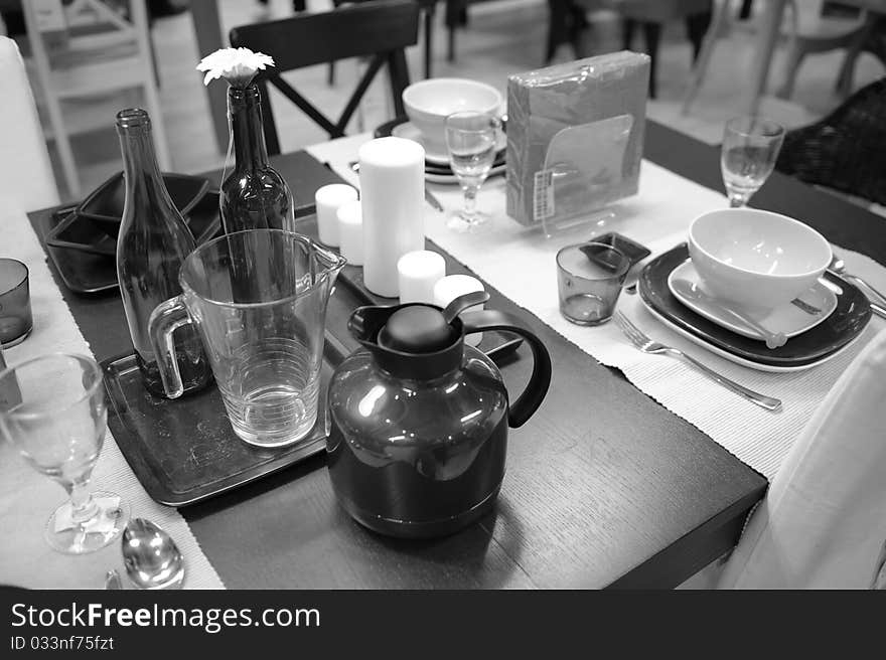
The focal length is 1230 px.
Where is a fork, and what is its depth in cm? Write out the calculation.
Position in the image: (709, 372)
Endpoints: (614, 318), (777, 408)
Size in pixels = √((777 − 614)² + (408 − 318)²) = 186 px
Real size ≈ 18.9 cm
Depth = focal length × real size / size in pixels = 1230 × 18.9 / 186 = 125.0 cm
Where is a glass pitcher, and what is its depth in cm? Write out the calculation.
Position in the image: (254, 328)
Endpoints: (246, 231), (266, 445)
Size in pixels = √((266 − 246)² + (445 − 231)²) = 215 px
Real size ≈ 19.3 cm
Depth = focal length × real size / size in pixels = 1230 × 19.3 / 215 = 110.4 cm
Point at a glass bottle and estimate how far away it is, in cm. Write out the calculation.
Position in the image: (153, 255)
Endpoints: (131, 110), (165, 395)
Size in pixels = √((165 − 131)² + (395 − 110)²) = 287 px
Real size ≈ 26.7 cm
Depth = focal length × real size / size in pixels = 1230 × 26.7 / 287 = 114.4 cm
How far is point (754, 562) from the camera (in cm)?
112.1
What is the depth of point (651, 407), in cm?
116.5
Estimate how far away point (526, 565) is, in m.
1.011
